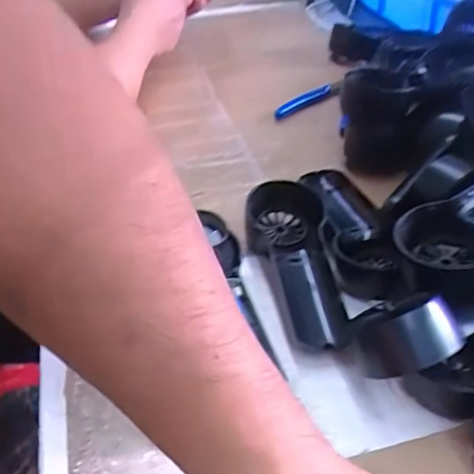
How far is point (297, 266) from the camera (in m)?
0.385
